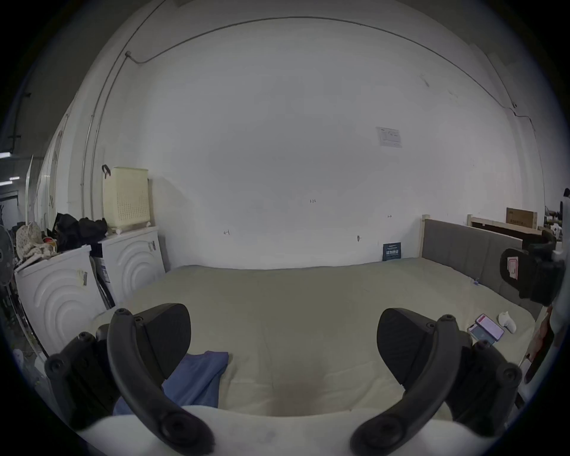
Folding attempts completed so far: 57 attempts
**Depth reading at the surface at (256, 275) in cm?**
105.3

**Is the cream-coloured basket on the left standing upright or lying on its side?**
Standing upright

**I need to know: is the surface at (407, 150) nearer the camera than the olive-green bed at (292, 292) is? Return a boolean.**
False

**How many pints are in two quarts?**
Four pints

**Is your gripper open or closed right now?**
It's open

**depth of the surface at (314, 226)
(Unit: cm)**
117.4

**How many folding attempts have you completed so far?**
57 attempts

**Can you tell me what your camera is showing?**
A wide fisheye view past two dark gripper fingers shows a large bed with an olive-beige cover against a white wall, with two white appliances on the left and a grey headboard on the right.

